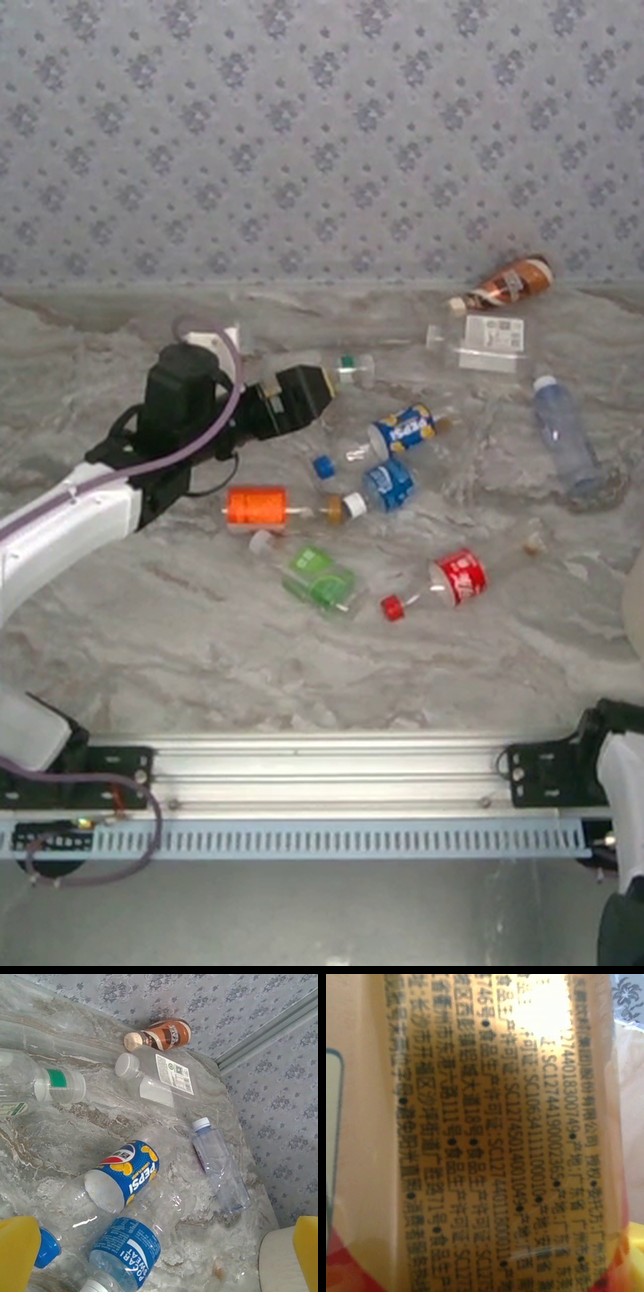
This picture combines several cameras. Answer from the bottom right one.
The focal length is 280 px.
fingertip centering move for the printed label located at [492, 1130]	right: 0.000 m, up: 0.046 m
